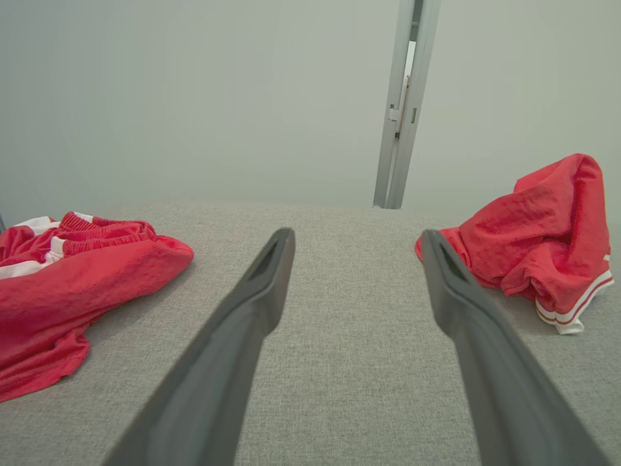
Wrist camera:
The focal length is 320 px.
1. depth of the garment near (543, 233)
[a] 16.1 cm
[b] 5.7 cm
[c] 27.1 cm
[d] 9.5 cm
[c]
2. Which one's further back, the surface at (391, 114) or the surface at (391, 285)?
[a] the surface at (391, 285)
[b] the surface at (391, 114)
[b]
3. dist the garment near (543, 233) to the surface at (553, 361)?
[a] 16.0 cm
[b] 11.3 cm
[b]
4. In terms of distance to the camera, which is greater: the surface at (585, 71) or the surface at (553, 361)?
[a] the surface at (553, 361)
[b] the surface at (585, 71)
[b]
